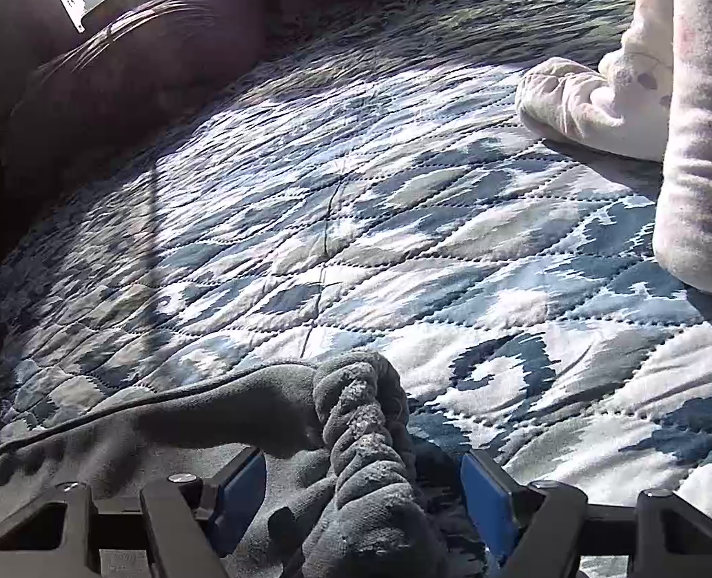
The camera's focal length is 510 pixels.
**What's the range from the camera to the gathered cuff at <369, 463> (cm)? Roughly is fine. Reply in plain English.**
The range from the camera to the gathered cuff at <369, 463> is 13 centimetres.

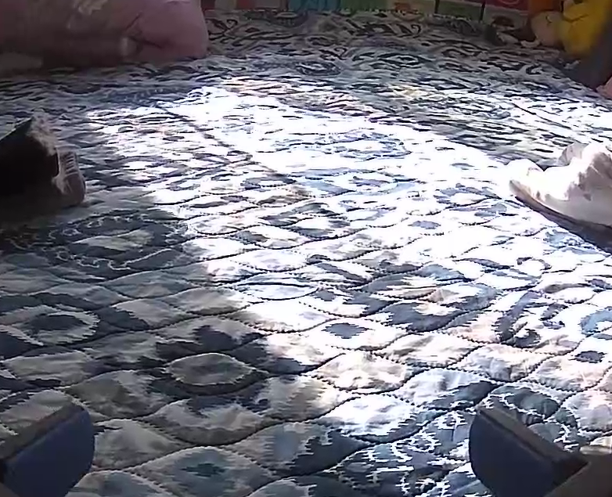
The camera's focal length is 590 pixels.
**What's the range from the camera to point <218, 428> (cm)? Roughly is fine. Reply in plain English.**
The range from the camera to point <218, 428> is 37 centimetres.

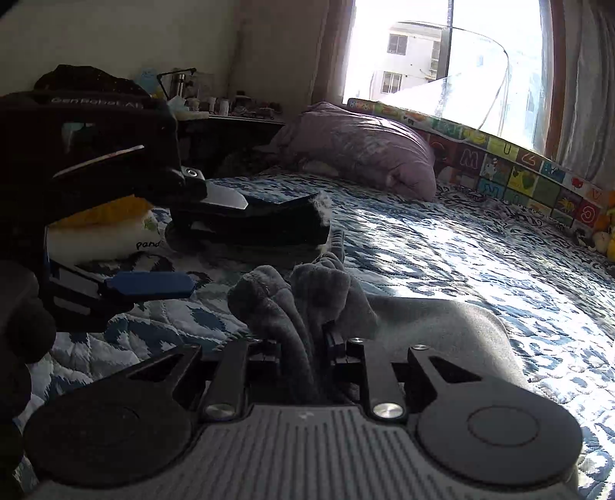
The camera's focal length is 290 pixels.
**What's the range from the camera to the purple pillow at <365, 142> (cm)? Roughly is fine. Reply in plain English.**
The range from the camera to the purple pillow at <365, 142> is 103 centimetres.

